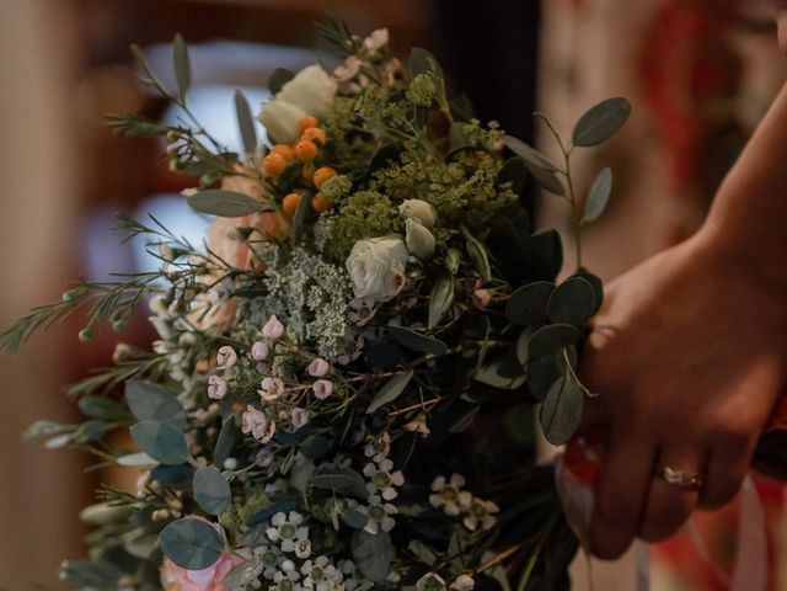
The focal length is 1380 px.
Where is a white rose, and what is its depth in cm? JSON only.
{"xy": [299, 102], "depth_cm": 57.6}
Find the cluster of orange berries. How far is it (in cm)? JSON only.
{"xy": [306, 158], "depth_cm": 54.4}
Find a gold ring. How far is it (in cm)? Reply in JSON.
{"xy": [679, 477], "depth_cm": 56.4}
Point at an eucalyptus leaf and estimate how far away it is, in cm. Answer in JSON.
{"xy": [224, 203], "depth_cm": 53.7}
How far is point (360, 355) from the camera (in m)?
0.541
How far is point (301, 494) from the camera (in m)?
0.531
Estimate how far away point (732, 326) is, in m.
0.554
